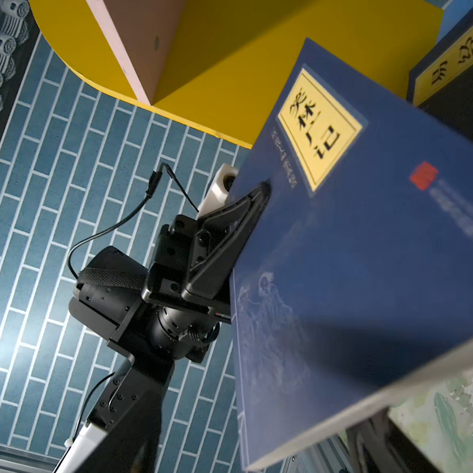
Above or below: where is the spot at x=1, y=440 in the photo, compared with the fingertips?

Below.

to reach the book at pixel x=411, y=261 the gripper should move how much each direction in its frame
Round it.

Right 4 cm / up 6 cm / back 1 cm.

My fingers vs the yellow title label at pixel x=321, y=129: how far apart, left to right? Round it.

Right 3 cm.

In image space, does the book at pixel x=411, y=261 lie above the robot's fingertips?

Yes.

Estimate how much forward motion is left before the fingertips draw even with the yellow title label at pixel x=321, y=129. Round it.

6 cm.

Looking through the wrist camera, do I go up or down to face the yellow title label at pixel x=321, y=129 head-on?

Up.

